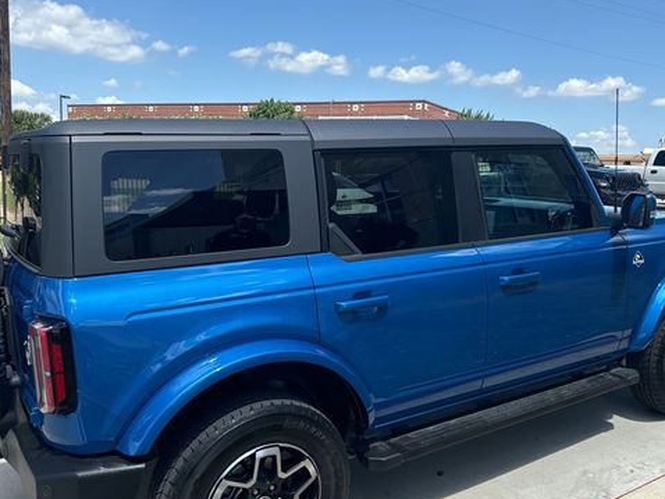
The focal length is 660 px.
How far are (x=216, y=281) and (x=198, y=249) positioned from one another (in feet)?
0.51

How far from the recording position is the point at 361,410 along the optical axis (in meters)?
2.97

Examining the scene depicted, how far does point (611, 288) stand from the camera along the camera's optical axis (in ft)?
12.5

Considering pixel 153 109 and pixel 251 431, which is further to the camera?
pixel 153 109

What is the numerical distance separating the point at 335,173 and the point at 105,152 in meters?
0.99

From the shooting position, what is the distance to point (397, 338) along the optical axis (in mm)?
2952

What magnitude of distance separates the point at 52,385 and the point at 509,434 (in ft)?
9.67

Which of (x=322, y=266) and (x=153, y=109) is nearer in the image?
(x=322, y=266)

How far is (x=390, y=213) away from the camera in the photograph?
3.07 metres

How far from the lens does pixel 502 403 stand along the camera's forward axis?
3.52 m

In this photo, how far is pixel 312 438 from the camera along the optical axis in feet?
8.75

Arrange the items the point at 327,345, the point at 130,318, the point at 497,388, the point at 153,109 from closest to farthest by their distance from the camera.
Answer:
1. the point at 130,318
2. the point at 327,345
3. the point at 497,388
4. the point at 153,109

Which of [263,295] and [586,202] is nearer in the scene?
[263,295]

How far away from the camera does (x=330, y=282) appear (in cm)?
276

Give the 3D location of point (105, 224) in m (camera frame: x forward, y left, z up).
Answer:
(2.38, 0.82, 0.09)

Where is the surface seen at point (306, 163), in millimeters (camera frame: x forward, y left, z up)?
(2830, 110, 368)

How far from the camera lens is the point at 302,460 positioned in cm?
268

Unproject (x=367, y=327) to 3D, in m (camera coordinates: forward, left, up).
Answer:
(2.85, -0.15, -0.34)

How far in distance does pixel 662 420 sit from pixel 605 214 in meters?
1.55

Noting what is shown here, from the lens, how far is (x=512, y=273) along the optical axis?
333cm

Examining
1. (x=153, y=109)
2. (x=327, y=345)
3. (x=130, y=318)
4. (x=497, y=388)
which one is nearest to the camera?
(x=130, y=318)

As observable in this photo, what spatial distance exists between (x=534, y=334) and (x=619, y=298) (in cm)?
74

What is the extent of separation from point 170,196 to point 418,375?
1.41 meters
